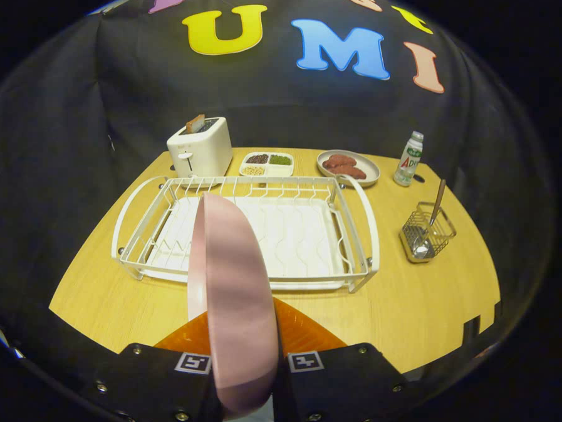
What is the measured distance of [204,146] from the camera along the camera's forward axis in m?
0.438

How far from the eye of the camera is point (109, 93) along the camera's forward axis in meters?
0.516

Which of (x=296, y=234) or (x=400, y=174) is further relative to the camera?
(x=400, y=174)

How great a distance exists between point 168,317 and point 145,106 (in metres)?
0.886

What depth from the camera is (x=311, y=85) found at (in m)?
0.593

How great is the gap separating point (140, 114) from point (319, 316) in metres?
1.007

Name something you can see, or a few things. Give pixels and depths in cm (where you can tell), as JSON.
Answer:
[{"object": "round grey dish", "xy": [348, 167], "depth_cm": 59.7}, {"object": "white ribbed drip tray", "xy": [292, 237], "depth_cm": 39.0}, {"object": "white toaster", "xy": [200, 151], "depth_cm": 44.0}, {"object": "pink plate", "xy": [235, 300]}, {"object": "small white bottle", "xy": [408, 158], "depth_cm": 49.9}, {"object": "white divided dish", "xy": [267, 164], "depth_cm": 61.0}]

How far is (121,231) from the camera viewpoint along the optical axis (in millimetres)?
386

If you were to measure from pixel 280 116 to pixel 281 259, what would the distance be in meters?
0.603

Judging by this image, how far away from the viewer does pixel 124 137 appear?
709 millimetres

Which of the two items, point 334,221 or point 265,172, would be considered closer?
point 334,221

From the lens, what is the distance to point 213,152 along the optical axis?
47.0cm

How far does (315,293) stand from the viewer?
1.004ft

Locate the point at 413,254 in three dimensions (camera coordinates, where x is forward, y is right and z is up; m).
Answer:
(0.341, 0.268, -0.094)

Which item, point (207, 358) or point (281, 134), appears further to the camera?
point (281, 134)

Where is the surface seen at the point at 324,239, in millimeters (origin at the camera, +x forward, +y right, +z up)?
(386, 85, -62)

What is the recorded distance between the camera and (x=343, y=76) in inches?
21.83

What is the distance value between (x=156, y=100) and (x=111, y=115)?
0.947 ft
